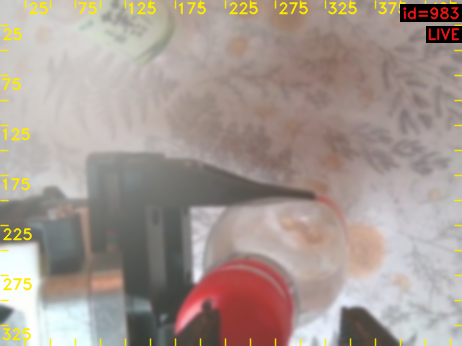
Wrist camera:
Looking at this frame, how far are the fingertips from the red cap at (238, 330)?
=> Approx. 12 mm.
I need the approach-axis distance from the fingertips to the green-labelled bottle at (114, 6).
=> Approx. 231 mm.
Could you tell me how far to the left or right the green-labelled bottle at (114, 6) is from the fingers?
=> Left 115 mm.
